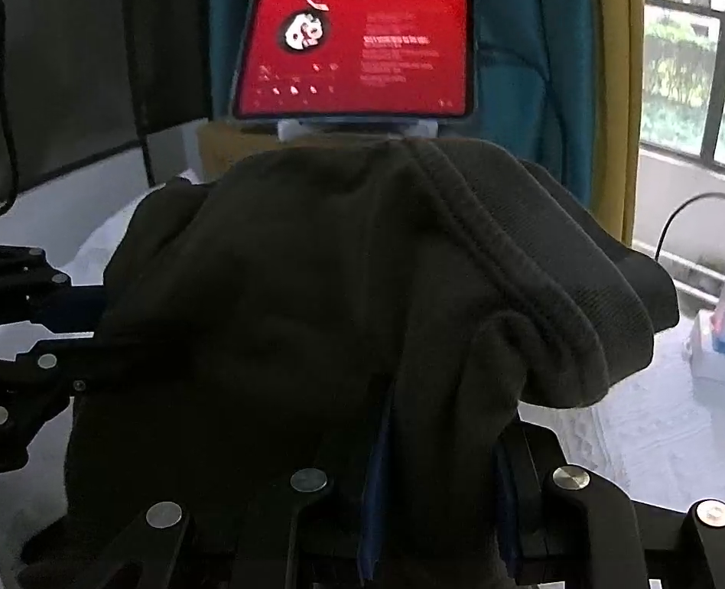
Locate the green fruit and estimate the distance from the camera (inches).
I can't see the green fruit here.
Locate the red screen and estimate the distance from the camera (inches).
x=358, y=49, 16.8 inches
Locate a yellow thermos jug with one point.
This image doesn't seem to have a yellow thermos jug in it.
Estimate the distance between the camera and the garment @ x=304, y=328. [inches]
5.5 inches.
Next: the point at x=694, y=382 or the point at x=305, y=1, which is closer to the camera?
The point at x=694, y=382.
